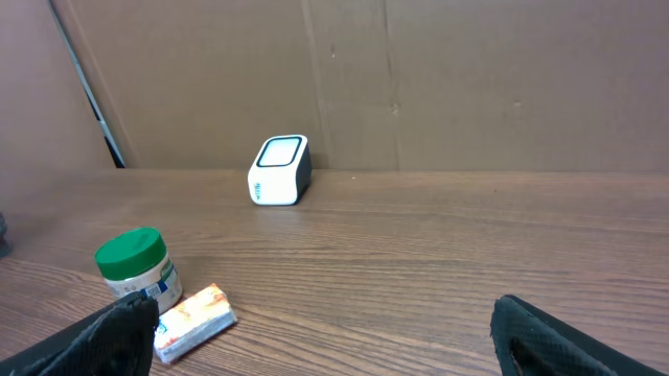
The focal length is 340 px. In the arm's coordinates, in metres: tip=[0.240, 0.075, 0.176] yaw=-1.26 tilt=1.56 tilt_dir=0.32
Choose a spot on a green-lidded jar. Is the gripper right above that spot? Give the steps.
Green-lidded jar: pixel (136, 265)
Where the gripper would land: below the image
Gap right in the image ≈ -0.221 m
Gap up in the image ≈ 0.202 m
Image right, in the arm's axes = (cos(yaw), sin(yaw)) = (cos(-1.26), sin(-1.26)) = (0.306, -0.952)
Image up, in the arm's axes = (-sin(yaw), cos(yaw)) = (0.952, 0.306)
Move = gap right × image right + gap up × image up = -0.221 × (0.306, -0.952) + 0.202 × (0.952, 0.306) = (0.125, 0.272) m
New position = tip + move = (0.240, 0.075) + (0.125, 0.272) = (0.365, 0.347) m
Distance to move = √(0.125² + 0.272²) = 0.299 m
Lined up (within 0.02 m)? 0.299 ≥ 0.02, so no
